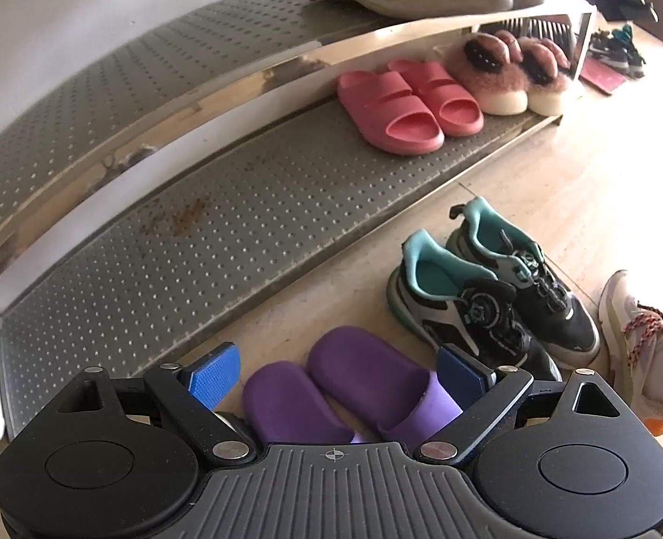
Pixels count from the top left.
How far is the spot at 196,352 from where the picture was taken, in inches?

The depth is 17.3 in.

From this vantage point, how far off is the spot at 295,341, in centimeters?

45.0 cm or so.

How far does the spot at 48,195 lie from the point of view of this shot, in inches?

Somewhere near 7.0 in.

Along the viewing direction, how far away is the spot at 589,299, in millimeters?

Its depth is about 427 mm.

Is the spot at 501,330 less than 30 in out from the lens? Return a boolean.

True

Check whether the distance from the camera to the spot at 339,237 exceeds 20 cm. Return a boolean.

True

